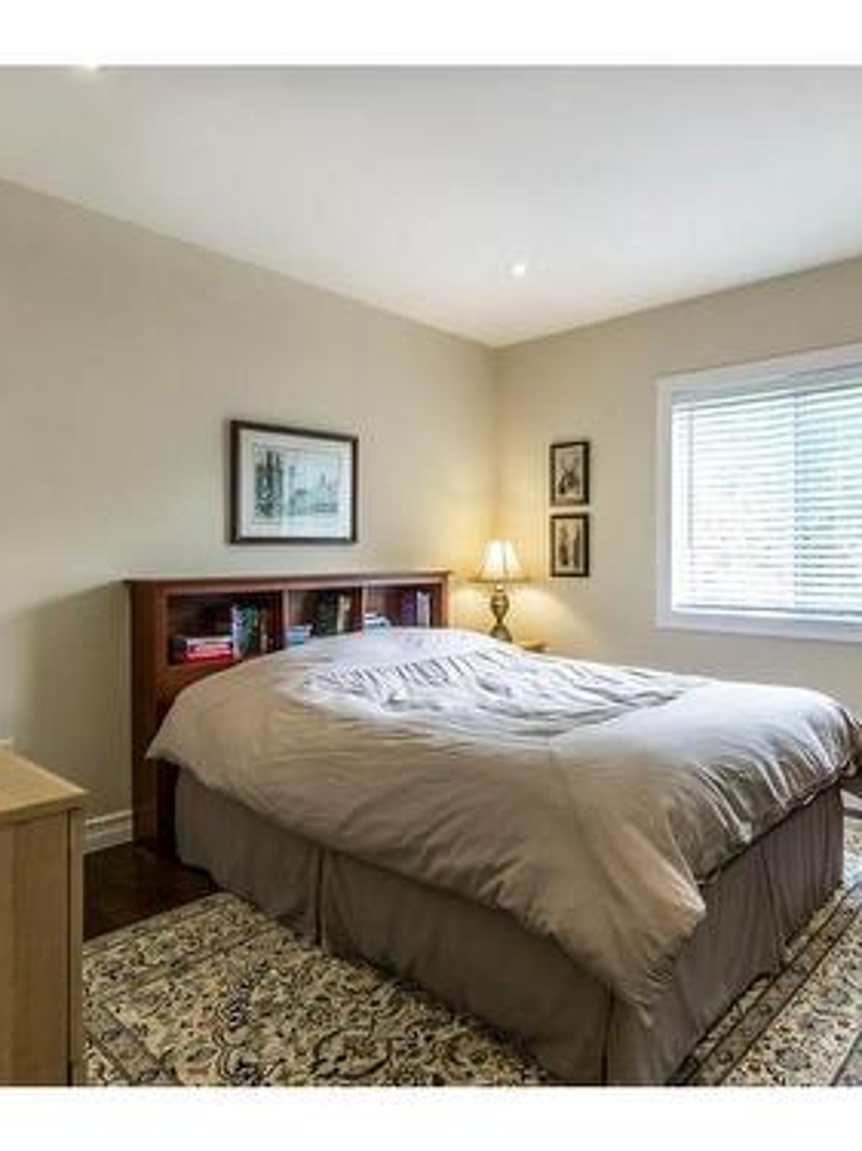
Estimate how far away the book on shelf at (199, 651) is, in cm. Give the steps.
Endpoints: (171, 649), (235, 648)
Actual size ≈ 26.5 cm
Size in the image = √((235 − 171)² + (649 − 648)²) = 64 px
Focal length ≈ 740 px
Depth = focal length × actual size / size in the image = 740 × 26.5 / 64 = 306.4 cm
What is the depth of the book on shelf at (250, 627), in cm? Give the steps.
Endpoints: (249, 604), (249, 657)
Actual size ≈ 23.7 cm
Size in the image = 657 − 604 = 53 px
Depth = focal length × actual size / size in the image = 740 × 23.7 / 53 = 330.9 cm
